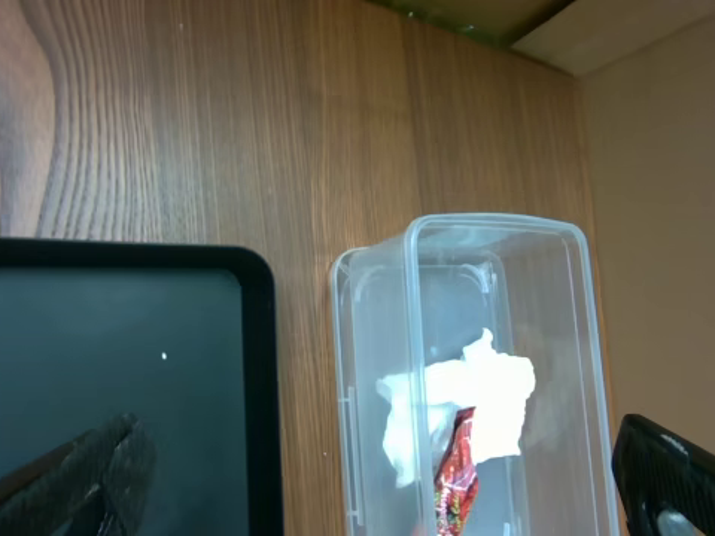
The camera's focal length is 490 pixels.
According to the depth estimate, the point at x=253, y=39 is 38.3 centimetres from the camera.
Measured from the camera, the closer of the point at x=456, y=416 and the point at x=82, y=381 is the point at x=82, y=381.
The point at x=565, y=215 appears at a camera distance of 55.6 centimetres.
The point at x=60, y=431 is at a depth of 28.5 centimetres.
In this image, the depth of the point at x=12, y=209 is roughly 29.0 centimetres.
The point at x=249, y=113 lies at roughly 37.2 centimetres from the camera.
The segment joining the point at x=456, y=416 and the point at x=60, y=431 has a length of 26.0 centimetres.
